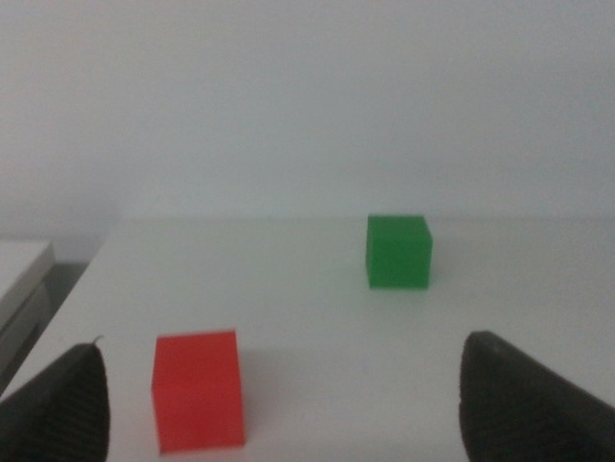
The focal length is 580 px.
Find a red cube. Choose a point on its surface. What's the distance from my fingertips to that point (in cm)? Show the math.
Where the fingertips would meet: pixel (289, 373), depth: about 11.9 cm
Red cube: pixel (195, 380), depth: about 32.5 cm
Ahead = object depth - fingertip depth = 32.5 - 11.9 = 20.6 cm
Right of the fingertips: about -4.6 cm
Down from the fingertips: about 5.3 cm
Distance = sqrt(ahead^2 + right^2 + down^2) = sqrt(20.6^2 + (-4.6)^2 + 5.3^2) = 21.8 cm
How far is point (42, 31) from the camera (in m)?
0.565
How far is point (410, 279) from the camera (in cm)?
50.3
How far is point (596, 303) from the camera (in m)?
0.476
